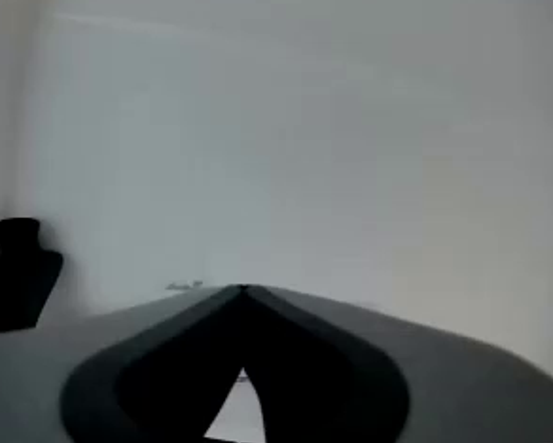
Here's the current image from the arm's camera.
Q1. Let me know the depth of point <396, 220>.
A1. 37.3in.

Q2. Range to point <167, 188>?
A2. 40.2in.

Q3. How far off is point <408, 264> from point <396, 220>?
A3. 6.0in.

